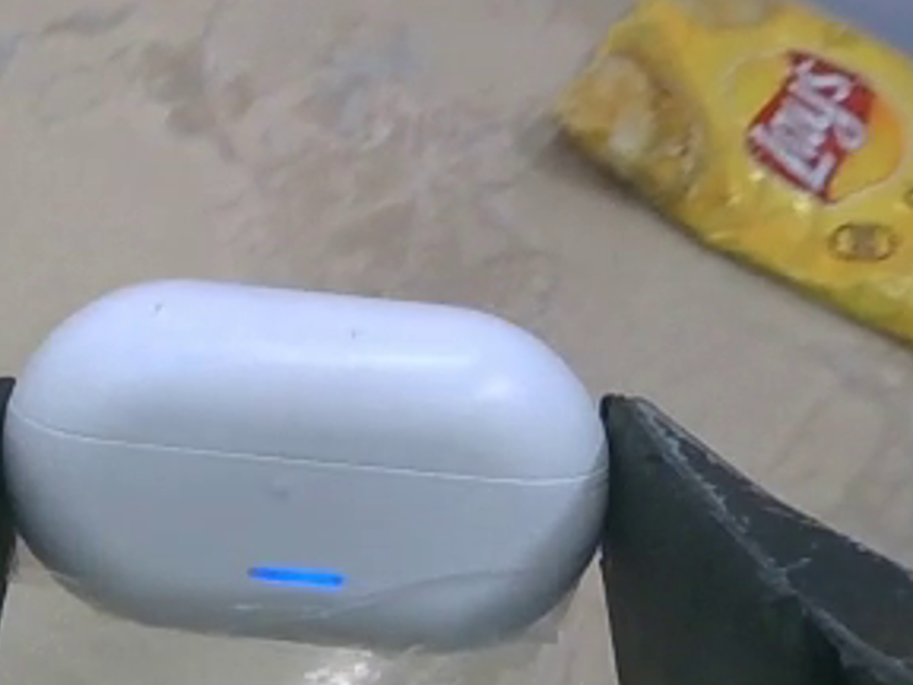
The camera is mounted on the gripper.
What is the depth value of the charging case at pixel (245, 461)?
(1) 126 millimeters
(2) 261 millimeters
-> (1)
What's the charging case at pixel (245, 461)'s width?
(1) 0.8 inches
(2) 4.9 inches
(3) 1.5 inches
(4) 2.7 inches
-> (3)
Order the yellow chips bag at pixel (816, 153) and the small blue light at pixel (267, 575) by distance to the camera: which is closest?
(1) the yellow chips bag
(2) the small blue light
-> (2)
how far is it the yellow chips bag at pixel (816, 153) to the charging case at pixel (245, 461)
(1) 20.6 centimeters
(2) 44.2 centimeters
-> (2)
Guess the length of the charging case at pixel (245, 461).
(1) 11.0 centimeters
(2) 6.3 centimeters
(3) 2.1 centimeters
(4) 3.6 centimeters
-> (2)
